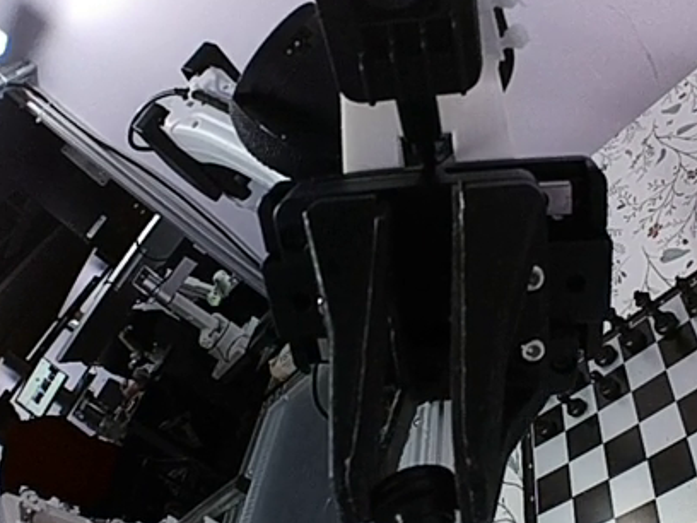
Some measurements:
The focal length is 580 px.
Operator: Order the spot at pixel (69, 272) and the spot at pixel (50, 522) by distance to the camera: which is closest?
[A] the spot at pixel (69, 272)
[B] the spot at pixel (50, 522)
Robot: B
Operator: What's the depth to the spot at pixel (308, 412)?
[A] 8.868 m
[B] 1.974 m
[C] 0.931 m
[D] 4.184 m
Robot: C
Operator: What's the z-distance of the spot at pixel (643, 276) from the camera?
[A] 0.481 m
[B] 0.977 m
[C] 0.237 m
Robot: A
